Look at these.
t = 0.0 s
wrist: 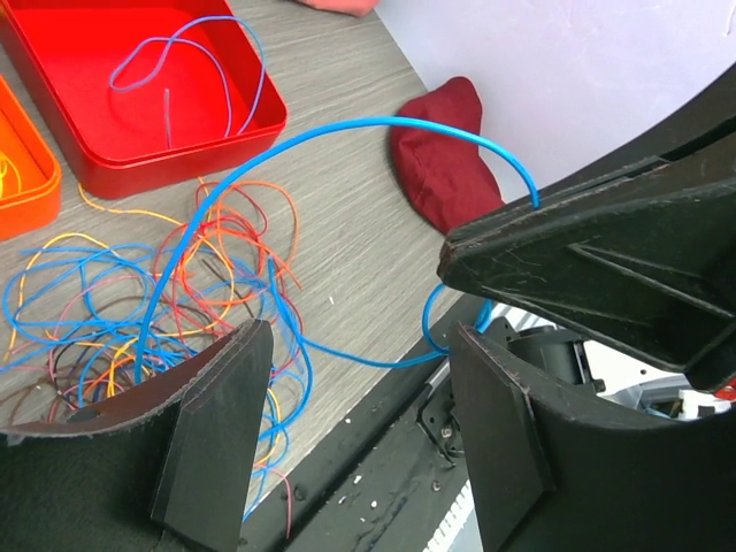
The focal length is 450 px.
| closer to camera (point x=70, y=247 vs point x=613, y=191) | point x=613, y=191 |
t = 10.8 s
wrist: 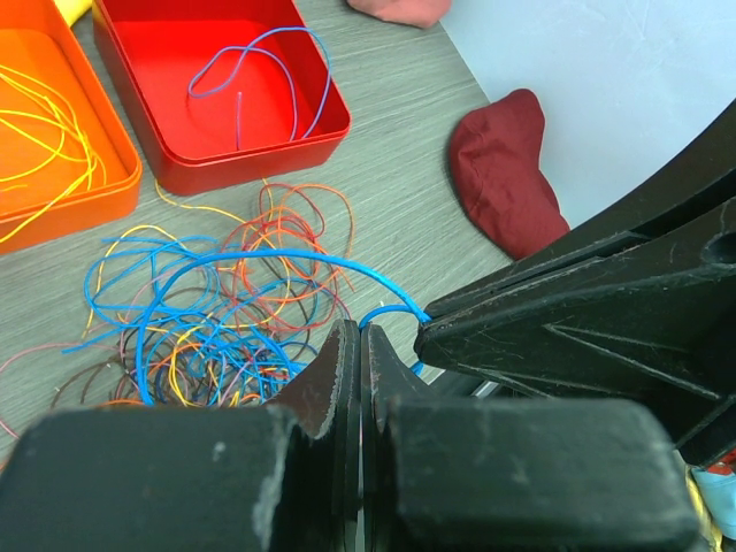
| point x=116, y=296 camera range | 35.2 cm |
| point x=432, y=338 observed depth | 13.0 cm |
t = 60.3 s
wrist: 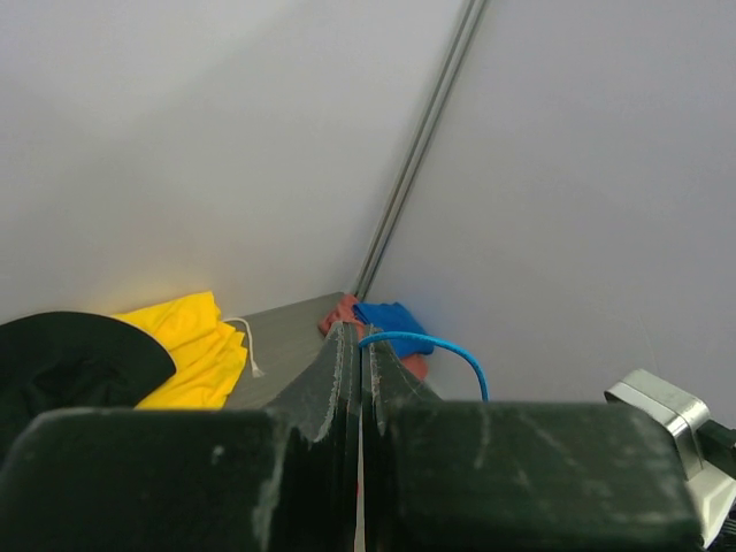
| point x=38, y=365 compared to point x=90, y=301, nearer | point x=38, y=365 |
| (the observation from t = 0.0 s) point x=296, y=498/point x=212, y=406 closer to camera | point x=212, y=406 |
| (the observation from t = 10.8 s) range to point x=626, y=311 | 11.1 cm |
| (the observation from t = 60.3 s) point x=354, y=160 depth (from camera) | 85.5 cm |
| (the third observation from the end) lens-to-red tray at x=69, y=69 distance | 38.6 cm |
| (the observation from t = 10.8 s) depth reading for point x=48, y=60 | 37.7 cm |
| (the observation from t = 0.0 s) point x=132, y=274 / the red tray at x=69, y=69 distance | 19.0 cm |
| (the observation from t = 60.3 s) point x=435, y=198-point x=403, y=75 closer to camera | point x=403, y=75 |
